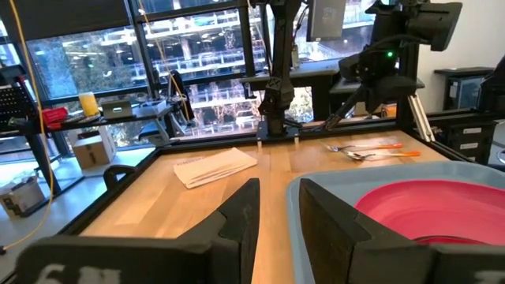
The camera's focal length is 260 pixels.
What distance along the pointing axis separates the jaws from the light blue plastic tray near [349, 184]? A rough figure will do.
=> 34 centimetres
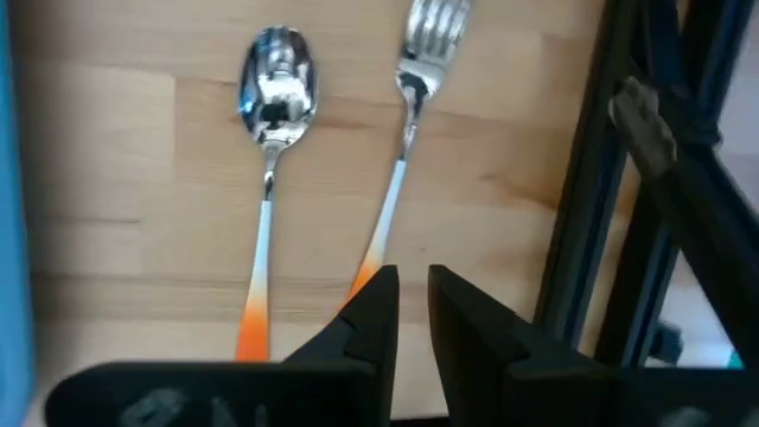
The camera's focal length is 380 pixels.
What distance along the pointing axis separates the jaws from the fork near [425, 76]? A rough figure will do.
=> 10 centimetres
